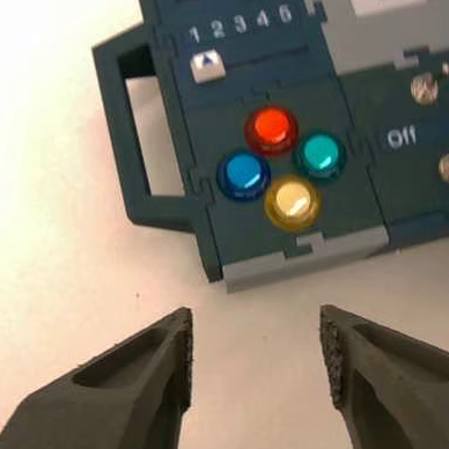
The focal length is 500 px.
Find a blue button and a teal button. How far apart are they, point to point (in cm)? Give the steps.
Blue button: at (244, 170), depth ≈ 29.8 cm
Teal button: at (322, 151), depth ≈ 29.9 cm
Offset in the image plane ≈ 4.8 cm
Depth offset = 29.9 - 29.8 = 0.1 cm
Straight-line distance = sqrt(offset in the image plane^2 + depth offset^2) = sqrt(4.8^2 + 0.1^2) = 4.8 cm
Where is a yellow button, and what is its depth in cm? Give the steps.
Position in the image: (292, 201)
Opposite edges: (265, 203), (319, 203)
Span in the image = 319 - 265 = 54 px
Real span ≈ 3.2 cm
Depth = focal length * real span / span in the image = 500 * 3.2 / 54 = 29.6 cm
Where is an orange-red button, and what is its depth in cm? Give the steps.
Position in the image: (271, 124)
Opposite edges: (245, 130), (296, 130)
Span in the image = 296 - 245 = 51 px
Real span ≈ 3.1 cm
Depth = focal length * real span / span in the image = 500 * 3.1 / 51 = 30.4 cm
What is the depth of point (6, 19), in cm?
42.9
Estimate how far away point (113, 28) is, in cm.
42.5
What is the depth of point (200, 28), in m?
0.325
